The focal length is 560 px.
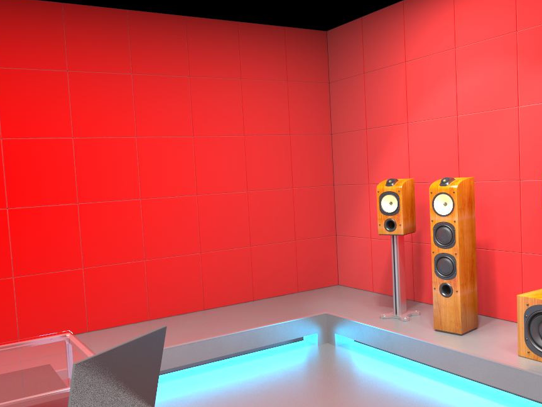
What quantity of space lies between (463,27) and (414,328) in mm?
2219

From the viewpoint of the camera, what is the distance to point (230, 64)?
16.1ft

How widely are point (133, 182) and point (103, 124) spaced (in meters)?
0.51

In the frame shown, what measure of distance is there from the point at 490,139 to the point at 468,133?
19 cm

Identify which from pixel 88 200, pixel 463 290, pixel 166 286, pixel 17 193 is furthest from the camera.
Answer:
pixel 166 286

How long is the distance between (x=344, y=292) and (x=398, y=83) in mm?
1938

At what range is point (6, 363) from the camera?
7.13 feet

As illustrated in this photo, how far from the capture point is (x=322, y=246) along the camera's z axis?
18.0 ft

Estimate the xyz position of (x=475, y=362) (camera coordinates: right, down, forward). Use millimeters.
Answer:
(1212, 942, 3320)

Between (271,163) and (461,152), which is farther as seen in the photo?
(271,163)

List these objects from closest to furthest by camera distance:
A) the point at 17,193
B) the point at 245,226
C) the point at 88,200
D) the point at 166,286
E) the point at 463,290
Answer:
the point at 463,290 → the point at 17,193 → the point at 88,200 → the point at 166,286 → the point at 245,226

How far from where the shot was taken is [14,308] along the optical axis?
397cm

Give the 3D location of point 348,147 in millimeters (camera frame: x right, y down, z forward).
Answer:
(738, -530, 5329)

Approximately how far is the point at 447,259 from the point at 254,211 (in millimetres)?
1889

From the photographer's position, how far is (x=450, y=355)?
348 cm

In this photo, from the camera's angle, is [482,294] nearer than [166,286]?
Yes

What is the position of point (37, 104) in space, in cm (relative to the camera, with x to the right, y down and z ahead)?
(-171, -72, 405)

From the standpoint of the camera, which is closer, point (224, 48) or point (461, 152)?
point (461, 152)

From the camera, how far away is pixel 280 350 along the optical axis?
14.4 ft

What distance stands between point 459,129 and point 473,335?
1530mm

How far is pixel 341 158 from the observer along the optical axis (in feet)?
17.8

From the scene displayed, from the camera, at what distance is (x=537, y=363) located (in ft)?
10.3

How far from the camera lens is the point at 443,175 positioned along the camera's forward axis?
4418 mm
